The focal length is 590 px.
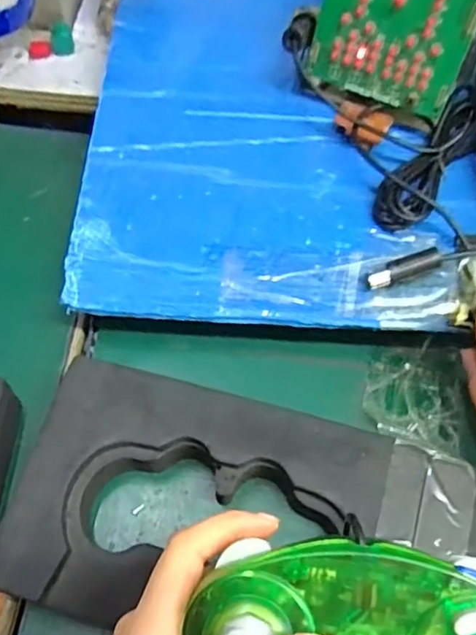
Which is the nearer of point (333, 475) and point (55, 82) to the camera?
point (333, 475)

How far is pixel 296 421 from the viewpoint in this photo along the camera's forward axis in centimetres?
29.7

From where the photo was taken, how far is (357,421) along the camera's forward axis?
0.34 metres

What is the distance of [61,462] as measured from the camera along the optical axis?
290mm

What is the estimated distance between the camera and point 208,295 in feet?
1.13

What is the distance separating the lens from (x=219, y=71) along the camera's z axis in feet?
1.42

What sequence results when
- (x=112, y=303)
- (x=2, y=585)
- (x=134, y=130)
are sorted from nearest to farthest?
(x=2, y=585) < (x=112, y=303) < (x=134, y=130)

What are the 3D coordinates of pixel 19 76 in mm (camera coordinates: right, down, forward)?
(-159, -171, 464)

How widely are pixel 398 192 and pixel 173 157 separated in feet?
0.46

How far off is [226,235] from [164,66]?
0.477ft

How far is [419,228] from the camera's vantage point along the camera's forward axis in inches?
14.24

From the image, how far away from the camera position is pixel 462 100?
39.7 centimetres

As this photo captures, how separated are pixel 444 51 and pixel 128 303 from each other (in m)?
0.23

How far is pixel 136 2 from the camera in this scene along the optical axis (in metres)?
0.46

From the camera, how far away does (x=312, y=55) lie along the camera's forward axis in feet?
1.29

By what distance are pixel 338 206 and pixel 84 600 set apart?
0.881 feet

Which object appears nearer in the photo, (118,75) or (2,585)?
(2,585)

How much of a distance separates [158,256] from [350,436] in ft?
0.50

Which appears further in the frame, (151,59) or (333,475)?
(151,59)

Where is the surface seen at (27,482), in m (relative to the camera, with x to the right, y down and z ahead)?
(-0.106, 0.084, 0.285)

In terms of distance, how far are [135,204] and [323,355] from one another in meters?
0.15

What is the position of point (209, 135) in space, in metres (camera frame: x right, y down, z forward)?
(-0.018, -0.113, 0.403)

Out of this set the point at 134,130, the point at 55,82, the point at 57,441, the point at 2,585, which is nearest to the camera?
the point at 2,585
